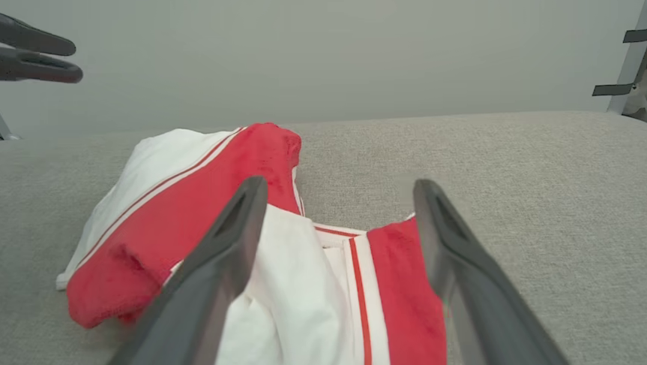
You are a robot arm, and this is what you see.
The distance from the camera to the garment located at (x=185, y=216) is 206 millimeters.
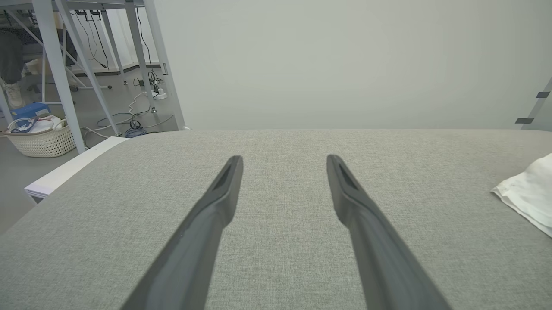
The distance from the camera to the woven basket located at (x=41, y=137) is 980 millimeters.
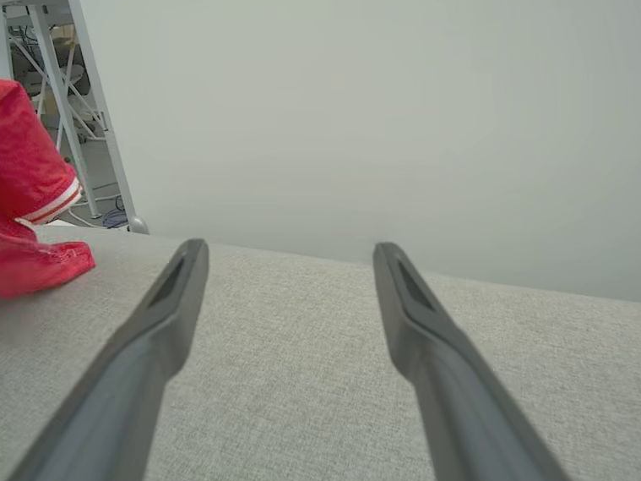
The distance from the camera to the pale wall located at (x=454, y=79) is 500 millimeters.
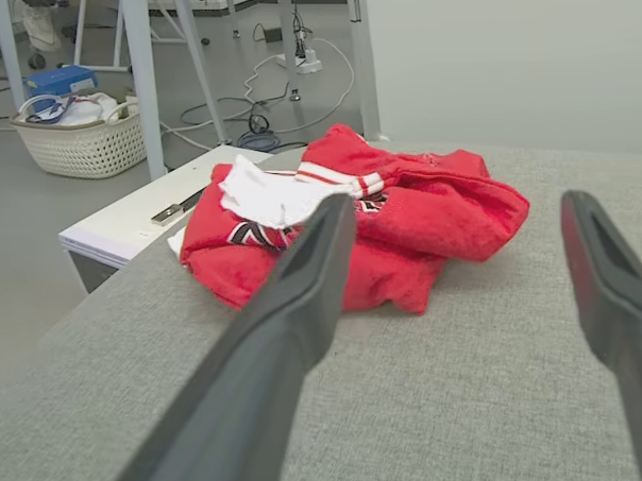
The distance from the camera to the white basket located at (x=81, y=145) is 1381 millimeters.
